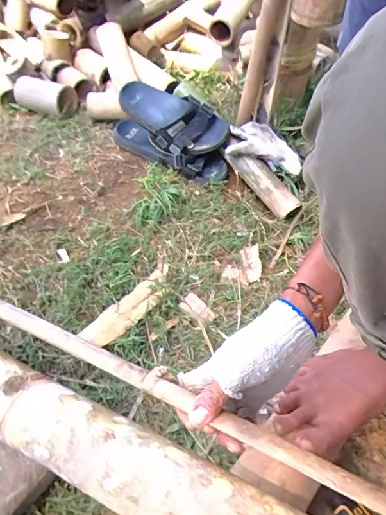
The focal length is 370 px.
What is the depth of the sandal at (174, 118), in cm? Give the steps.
Opposite edges: (119, 92), (222, 144)
Physical size ≈ 26.0 cm
Size in pixels = sqrt((222 - 119)^2 + (144 - 92)^2) = 115 px
Distance = focal length * physical size / size in pixels = 370 * 26.0 / 115 = 83.7 cm
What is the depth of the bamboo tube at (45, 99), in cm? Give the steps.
Opposite edges: (13, 90), (78, 104)
Physical size ≈ 16.9 cm
Size in pixels = sqrt((78 - 13)^2 + (104 - 90)^2) = 66 px
Distance = focal length * physical size / size in pixels = 370 * 16.9 / 66 = 94.7 cm
